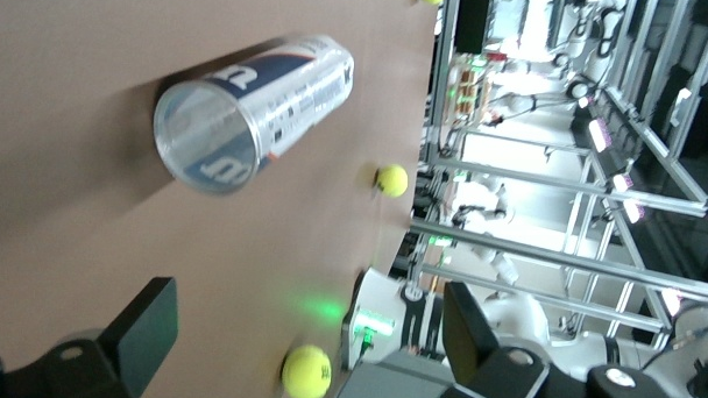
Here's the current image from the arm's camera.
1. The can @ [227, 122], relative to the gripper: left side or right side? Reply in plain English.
Relative to the gripper, the can @ [227, 122] is on the left.
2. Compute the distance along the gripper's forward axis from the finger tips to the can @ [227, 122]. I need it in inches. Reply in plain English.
Only counting the approach direction, the can @ [227, 122] is forward of the fingertip plane by 4.3 in.
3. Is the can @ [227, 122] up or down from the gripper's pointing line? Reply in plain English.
In the end effector's frame, pointing straight at the can @ [227, 122] requires the gripper to move up.
